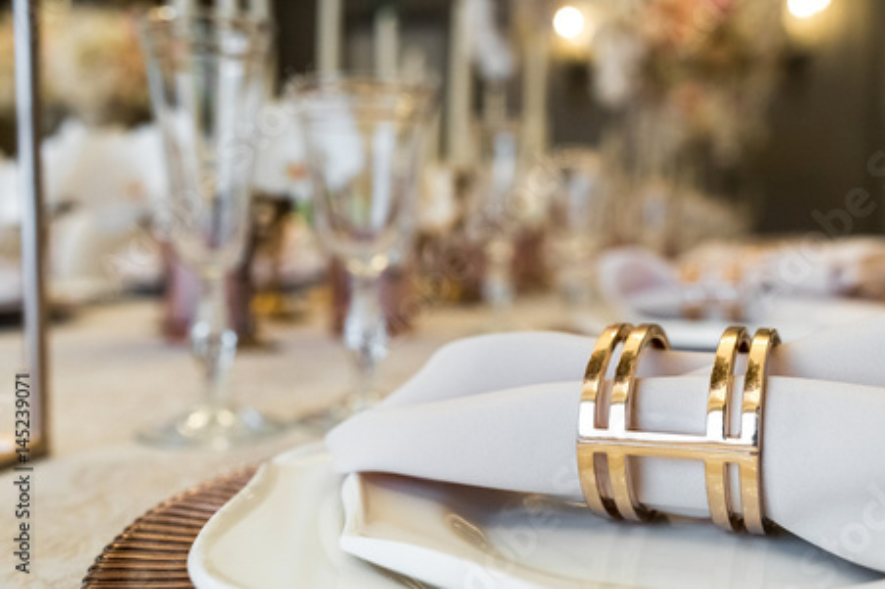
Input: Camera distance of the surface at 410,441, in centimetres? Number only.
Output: 45.2
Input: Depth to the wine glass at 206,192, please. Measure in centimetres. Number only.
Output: 64.4
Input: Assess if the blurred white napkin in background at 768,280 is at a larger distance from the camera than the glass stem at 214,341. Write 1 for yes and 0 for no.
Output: 1
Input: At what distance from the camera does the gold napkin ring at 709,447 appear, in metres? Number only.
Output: 0.418
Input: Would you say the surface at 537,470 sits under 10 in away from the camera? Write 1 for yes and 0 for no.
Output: 0
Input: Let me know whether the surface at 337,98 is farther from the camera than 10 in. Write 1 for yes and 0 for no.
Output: 1
